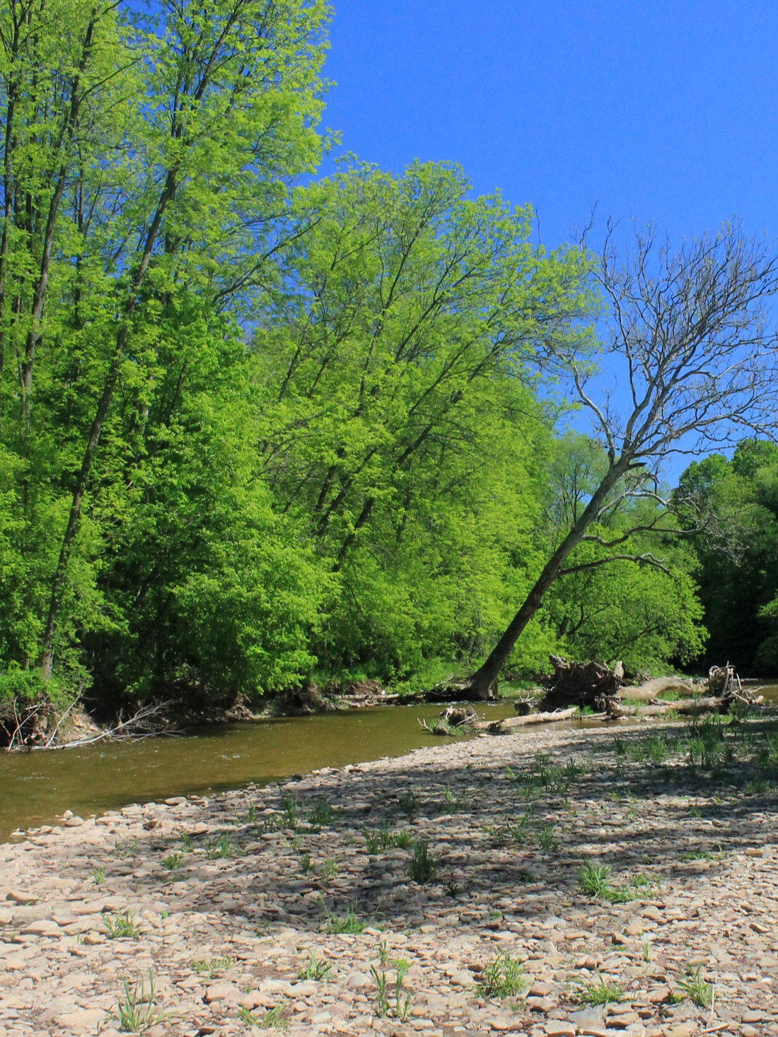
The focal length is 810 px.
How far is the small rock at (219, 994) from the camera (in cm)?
397.9
